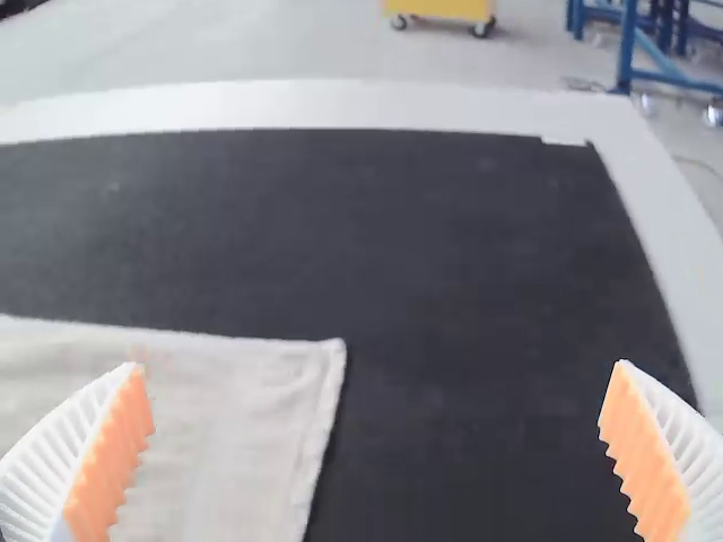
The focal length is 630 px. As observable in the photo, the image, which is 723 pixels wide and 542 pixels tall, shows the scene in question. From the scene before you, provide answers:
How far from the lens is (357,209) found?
0.694 metres

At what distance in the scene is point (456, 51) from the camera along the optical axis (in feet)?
11.164

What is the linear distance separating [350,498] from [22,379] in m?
0.327

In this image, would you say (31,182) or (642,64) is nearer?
(31,182)

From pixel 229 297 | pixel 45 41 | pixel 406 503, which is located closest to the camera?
pixel 406 503

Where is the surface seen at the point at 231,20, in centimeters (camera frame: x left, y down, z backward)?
(98.0, -186.4, -393.6)

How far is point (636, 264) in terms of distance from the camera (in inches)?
23.84

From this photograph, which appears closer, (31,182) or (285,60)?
(31,182)

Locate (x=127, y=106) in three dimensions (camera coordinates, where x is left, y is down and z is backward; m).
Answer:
(0.433, -0.317, -0.991)

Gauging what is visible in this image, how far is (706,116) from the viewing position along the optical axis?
293.7 centimetres

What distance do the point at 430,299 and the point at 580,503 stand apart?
9.64 inches

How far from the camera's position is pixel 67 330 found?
54.1cm

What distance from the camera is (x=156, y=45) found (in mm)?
3583

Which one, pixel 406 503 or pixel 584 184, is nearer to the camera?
pixel 406 503

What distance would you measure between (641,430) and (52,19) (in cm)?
629.1

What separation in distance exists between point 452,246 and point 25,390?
1.473ft

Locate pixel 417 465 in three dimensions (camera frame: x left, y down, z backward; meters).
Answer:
(-0.034, 0.129, -0.427)

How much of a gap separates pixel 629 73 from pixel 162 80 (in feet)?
8.137

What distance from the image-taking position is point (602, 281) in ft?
1.916

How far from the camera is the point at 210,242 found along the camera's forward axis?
0.650m

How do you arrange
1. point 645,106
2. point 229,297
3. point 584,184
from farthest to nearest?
point 645,106 > point 584,184 > point 229,297

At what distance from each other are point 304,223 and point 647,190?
451 millimetres

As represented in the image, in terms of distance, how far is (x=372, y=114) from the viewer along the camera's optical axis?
36.20 inches
